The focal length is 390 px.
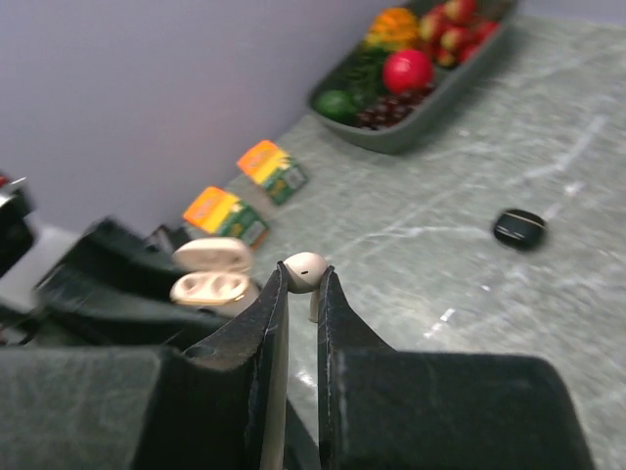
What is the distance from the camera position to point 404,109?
589mm

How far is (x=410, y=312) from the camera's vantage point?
0.455 meters

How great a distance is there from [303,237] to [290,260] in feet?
1.494

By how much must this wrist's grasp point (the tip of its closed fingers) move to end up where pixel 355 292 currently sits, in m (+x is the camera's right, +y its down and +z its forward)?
(0.052, 0.059, 0.353)

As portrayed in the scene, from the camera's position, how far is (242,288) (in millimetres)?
228

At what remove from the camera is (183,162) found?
29.12 inches

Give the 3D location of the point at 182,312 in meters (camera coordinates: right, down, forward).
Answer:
(-0.084, 0.049, 0.234)

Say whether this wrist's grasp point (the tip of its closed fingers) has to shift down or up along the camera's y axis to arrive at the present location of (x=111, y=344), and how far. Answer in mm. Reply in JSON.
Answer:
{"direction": "down", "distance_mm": 53}

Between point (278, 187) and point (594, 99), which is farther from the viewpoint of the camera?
point (278, 187)

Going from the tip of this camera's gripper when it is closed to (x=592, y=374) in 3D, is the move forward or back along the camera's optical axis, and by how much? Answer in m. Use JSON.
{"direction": "forward", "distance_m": 0.196}

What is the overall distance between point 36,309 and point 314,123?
0.615 metres

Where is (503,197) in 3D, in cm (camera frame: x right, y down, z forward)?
(23.3, -4.5, 48.7)

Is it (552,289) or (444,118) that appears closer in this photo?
(552,289)

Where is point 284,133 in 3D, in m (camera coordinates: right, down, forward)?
(-0.077, -0.212, 0.824)

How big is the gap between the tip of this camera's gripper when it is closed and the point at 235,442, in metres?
0.093

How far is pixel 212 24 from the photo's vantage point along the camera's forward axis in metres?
0.654

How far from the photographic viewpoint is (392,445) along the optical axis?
2.9 centimetres

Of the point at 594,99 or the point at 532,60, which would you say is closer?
the point at 594,99

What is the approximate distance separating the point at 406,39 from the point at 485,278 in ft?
1.481

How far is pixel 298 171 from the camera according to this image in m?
0.652

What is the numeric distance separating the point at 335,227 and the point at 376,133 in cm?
15.1

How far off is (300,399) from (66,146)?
1.791 ft

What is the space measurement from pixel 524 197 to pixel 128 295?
1.471 feet

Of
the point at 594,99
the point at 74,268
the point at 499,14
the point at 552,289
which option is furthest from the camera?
the point at 499,14

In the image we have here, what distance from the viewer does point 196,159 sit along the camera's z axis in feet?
2.463

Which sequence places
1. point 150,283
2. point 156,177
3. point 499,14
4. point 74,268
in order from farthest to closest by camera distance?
1. point 156,177
2. point 499,14
3. point 150,283
4. point 74,268

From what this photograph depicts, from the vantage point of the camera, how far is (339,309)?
0.102 metres
